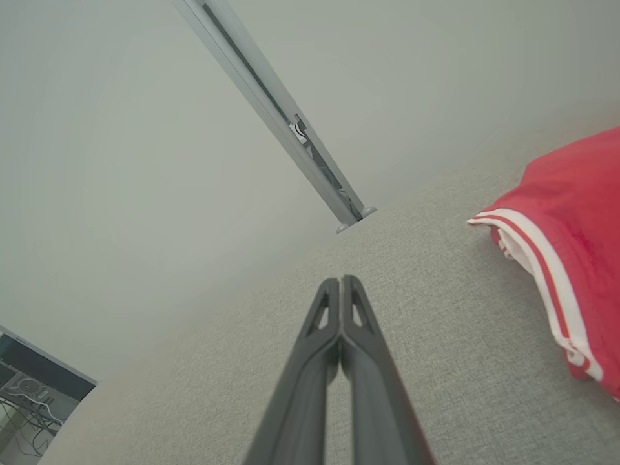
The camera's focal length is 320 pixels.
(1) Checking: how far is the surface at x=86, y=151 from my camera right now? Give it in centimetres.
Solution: 73.4 cm
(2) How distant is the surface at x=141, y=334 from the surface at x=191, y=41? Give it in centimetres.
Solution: 78.6 cm
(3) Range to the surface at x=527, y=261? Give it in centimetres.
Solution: 17.5 cm
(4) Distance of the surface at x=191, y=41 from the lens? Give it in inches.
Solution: 25.2 in
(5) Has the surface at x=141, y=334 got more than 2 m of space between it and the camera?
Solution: No
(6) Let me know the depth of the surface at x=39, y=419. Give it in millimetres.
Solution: 1377 mm
